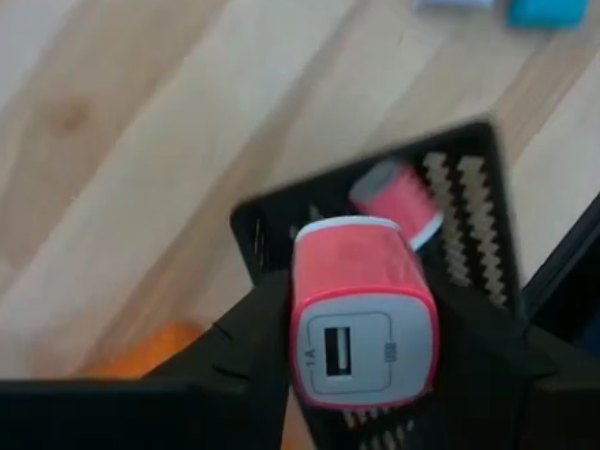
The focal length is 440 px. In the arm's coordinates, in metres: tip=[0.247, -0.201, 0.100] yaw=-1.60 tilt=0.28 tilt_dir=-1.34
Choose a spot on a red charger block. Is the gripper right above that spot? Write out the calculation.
Red charger block: at (359, 312)
Where the gripper would land: (359, 285)
Offset right in the picture ≈ -0.009 m
Offset up in the picture ≈ 0.008 m (measured parallel to the ground, though from here the point appears below the landing spot)
Picture right, in the arm's axes = (cos(yaw), sin(yaw)) = (cos(-1.60), sin(-1.60)) = (-0.029, -1.000)
Picture up, in the arm's axes = (-sin(yaw), cos(yaw)) = (1.000, -0.029)
Move = offset right * picture right + offset up * picture up = -0.009 * (-0.029, -1.000) + 0.008 * (1.000, -0.029) = (0.008, 0.009) m
Target = tip + move = (0.247, -0.201) + (0.008, 0.009) = (0.255, -0.192) m
Length of the move = sqrt(0.008^2 + 0.009^2) = 0.012 m
Lined up (within 0.02 m)? 0.012 < 0.02, so yes
